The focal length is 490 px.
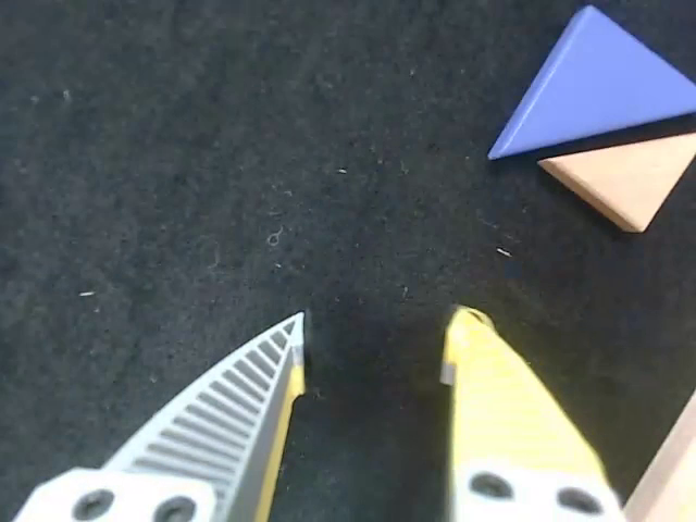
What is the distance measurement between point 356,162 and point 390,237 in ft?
0.076

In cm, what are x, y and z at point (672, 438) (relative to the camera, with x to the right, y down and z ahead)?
(10.3, 5.6, 15.1)

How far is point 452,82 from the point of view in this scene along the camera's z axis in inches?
5.47

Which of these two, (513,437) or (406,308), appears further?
(406,308)

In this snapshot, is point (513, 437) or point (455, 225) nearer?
point (513, 437)

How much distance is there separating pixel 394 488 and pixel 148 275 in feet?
0.308

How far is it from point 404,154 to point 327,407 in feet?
0.247

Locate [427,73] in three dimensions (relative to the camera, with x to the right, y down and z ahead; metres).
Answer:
(0.025, -0.051, 0.138)

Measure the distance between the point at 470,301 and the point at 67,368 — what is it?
0.374 ft

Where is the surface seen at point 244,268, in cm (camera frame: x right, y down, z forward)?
(-2.6, 0.4, 13.8)

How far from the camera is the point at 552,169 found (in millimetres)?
141

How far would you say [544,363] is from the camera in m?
0.148

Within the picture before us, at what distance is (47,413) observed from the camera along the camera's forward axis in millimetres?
136

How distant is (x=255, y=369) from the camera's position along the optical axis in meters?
0.106

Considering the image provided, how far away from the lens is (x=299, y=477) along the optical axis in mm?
143

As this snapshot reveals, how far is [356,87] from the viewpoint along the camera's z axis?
0.137 meters

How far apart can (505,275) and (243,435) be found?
0.091m

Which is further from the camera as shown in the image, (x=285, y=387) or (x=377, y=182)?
(x=377, y=182)

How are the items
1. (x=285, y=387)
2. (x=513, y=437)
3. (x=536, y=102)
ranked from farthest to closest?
(x=536, y=102) > (x=285, y=387) > (x=513, y=437)

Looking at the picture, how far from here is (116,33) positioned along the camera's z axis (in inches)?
5.12

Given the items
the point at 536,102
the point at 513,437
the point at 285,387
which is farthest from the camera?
the point at 536,102

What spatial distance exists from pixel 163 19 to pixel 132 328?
83 mm

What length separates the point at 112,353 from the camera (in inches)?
5.37
